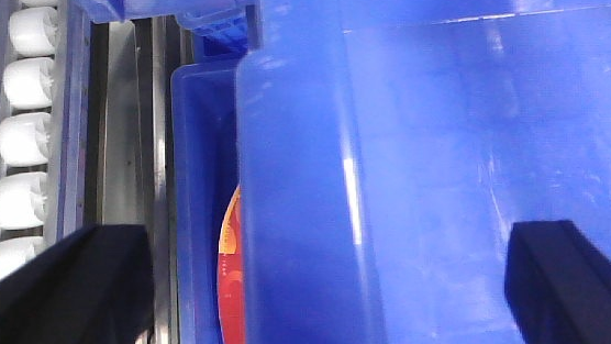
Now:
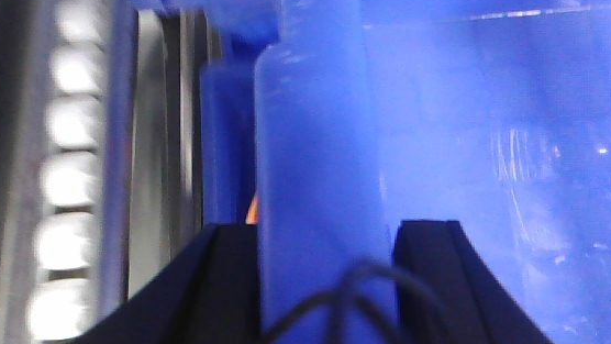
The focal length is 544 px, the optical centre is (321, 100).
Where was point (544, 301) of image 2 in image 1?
hidden
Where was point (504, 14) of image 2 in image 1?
[480, 17]
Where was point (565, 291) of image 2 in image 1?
hidden
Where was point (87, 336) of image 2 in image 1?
on the gripper
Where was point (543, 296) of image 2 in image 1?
hidden
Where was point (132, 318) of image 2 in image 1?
on the gripper
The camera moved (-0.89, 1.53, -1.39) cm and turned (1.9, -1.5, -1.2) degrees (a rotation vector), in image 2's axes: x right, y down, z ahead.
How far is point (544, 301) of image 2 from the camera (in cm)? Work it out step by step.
Same point in image 1: hidden, so can't triangulate
Depth ≈ 25.7 cm
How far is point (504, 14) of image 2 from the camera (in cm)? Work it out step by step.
Same point in image 1: (480, 17)
Lens distortion: small
Corrected for the turn = (480, 17) rotated by (-1.9, 1.5, 1.2) degrees = (496, 38)
Parallax in y = 38 - 14 = 24 px
Pixels from centre = 38 - 100 = -62 px
Depth = (focal length * move down - pixels from centre * move ahead) / parallax = (544 * 1.53 - (-62) * (-1.39)) / 24 = (832.32 - 86.18) / 24 = 746.14 / 24 = 31.1 cm
